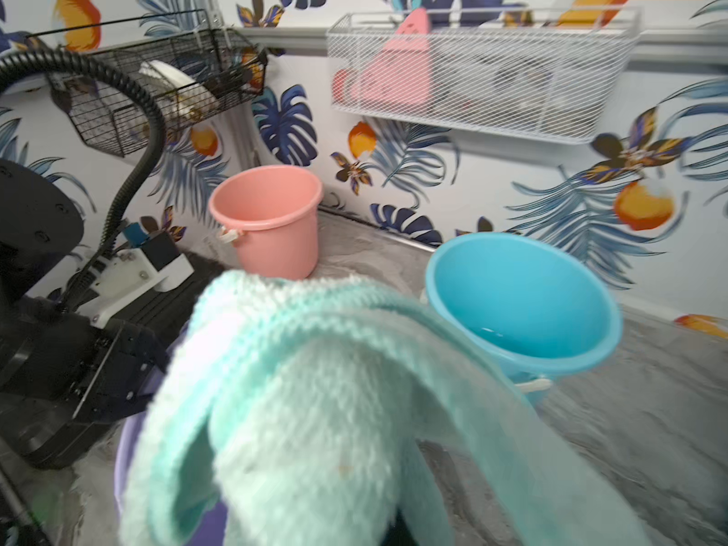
Operator: What's the as-the-crow-flies distance from the spot at (231, 234) to the folded cloth at (319, 402)?
[a] 93.6 cm [b] 53.7 cm
Robot: b
Operator: Is it the spot at (589, 443) or the spot at (283, 35) that's closer to the camera?
[a] the spot at (283, 35) [b] the spot at (589, 443)
Robot: b
Operator: In this picture, how far from the camera is the folded cloth at (319, 402)?
[a] 2.7 cm [b] 5.5 cm
Robot: b
Operator: Estimate the camera's range to the spot at (111, 24).
[a] 53.6 cm [b] 77.7 cm [c] 112.7 cm [d] 36.9 cm
Robot: a
Operator: Checking: how far is the spot at (693, 75) from the spot at (111, 24)?
[a] 142.0 cm [b] 93.2 cm
Robot: b
